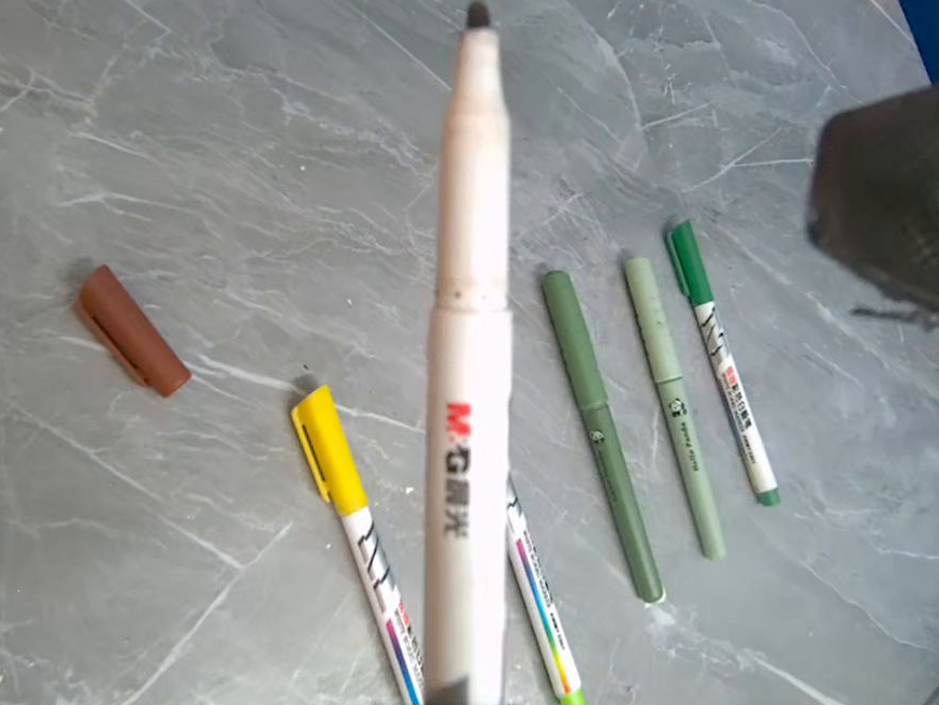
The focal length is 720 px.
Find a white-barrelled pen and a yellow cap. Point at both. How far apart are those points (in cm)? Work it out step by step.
White-barrelled pen: at (470, 313), depth: about 8.3 cm
Yellow cap: at (319, 429), depth: about 24.8 cm
Gap in the image plane: about 5.9 cm
Depth gap = 24.8 - 8.3 = 16.5 cm
Distance = sqrt(gap in the image plane^2 + depth gap^2) = sqrt(5.9^2 + 16.5^2) = 17.5 cm
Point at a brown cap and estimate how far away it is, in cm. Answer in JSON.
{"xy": [112, 313], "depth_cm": 22.2}
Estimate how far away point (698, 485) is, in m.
0.336
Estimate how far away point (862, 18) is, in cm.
56.0
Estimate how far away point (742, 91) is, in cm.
44.9
